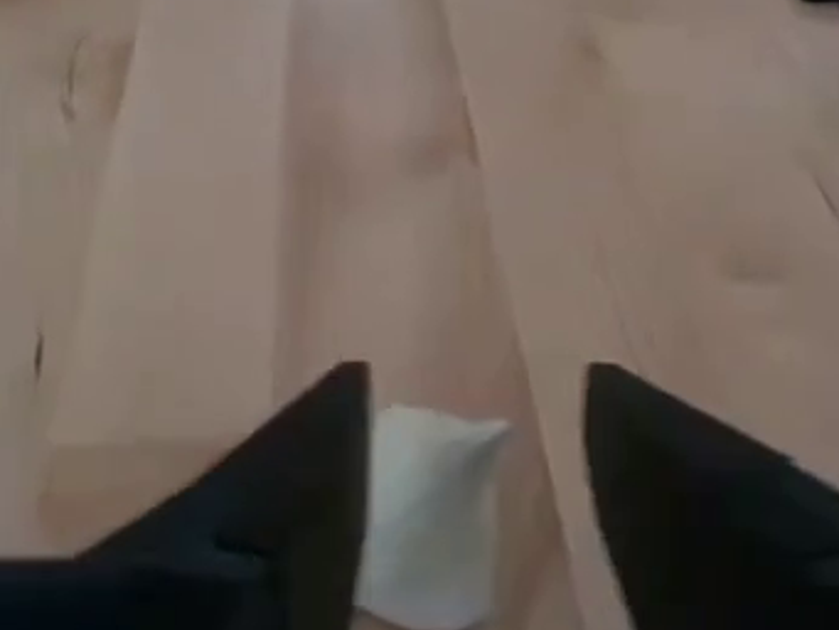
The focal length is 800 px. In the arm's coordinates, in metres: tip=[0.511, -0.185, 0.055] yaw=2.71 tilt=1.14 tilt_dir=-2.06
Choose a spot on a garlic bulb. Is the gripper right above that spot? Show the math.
Garlic bulb: at (431, 527)
Going straight down, the gripper lands at: (446, 549)
Offset right in the picture: about -0.003 m
Offset up in the picture: about 0.003 m
Picture right, in the arm's axes = (cos(yaw), sin(yaw)) = (cos(2.71), sin(2.71)) = (-0.908, 0.418)
Picture up, in the arm's axes = (-sin(yaw), cos(yaw)) = (-0.418, -0.908)
Move = offset right * picture right + offset up * picture up = -0.003 * (-0.908, 0.418) + 0.003 * (-0.418, -0.908) = (0.001, -0.004) m
New position = tip + move = (0.511, -0.185) + (0.001, -0.004) = (0.512, -0.189) m
Length of the move = sqrt(0.001^2 + (-0.004)^2) = 0.004 m
Lined up (within 0.02 m)? 0.004 < 0.02, so yes
